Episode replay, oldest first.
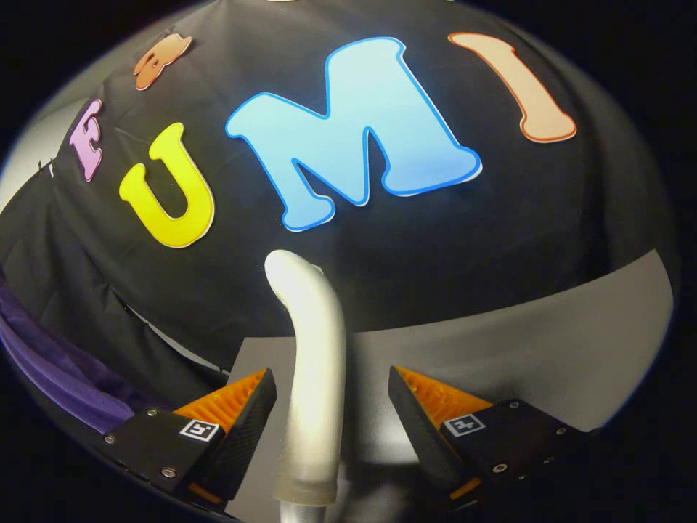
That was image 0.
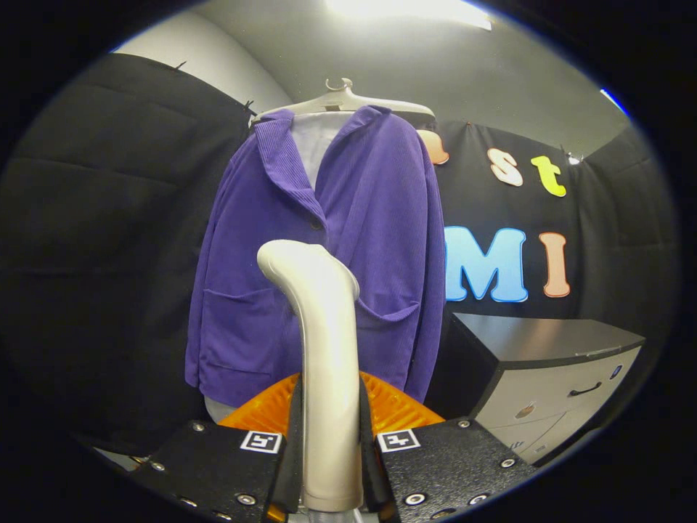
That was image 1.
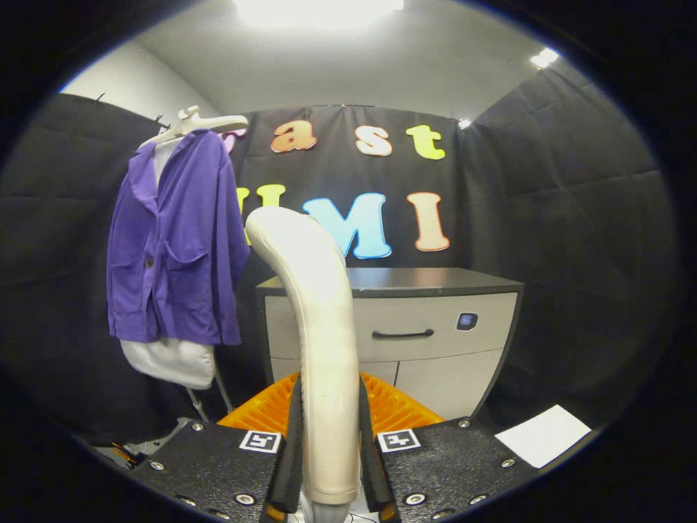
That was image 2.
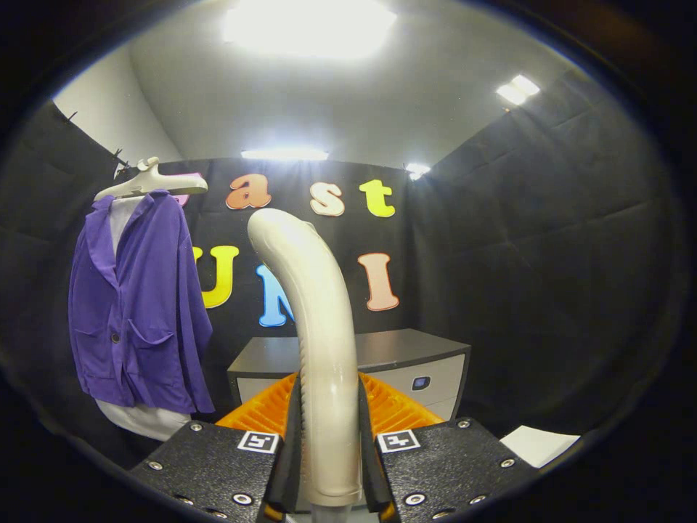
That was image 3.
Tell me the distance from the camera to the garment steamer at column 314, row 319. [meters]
0.121 m
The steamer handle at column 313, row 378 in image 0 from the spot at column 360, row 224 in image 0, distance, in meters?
0.323 m
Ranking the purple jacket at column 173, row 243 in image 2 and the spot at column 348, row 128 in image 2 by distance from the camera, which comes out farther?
the spot at column 348, row 128 in image 2
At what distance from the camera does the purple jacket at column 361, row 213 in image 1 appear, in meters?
0.297 m
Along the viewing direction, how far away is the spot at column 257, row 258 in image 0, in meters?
0.503 m
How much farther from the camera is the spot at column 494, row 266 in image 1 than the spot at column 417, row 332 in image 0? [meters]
0.571 m
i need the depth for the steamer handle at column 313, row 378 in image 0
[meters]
0.126 m
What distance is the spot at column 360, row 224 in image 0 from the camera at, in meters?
0.407 m
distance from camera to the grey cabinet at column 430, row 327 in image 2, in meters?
0.403 m
